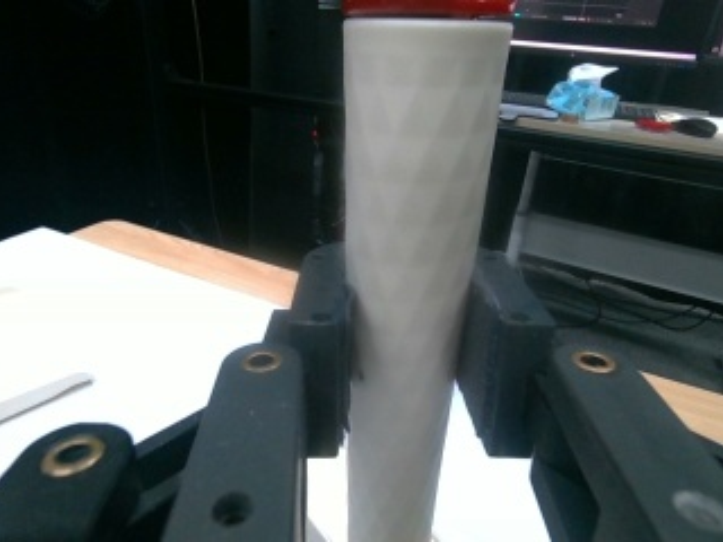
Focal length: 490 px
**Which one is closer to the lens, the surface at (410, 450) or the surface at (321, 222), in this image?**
The surface at (410, 450).

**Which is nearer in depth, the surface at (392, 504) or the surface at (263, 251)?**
The surface at (392, 504).

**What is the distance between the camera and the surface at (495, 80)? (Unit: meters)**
0.07m.

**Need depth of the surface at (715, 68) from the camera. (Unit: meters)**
1.51m.

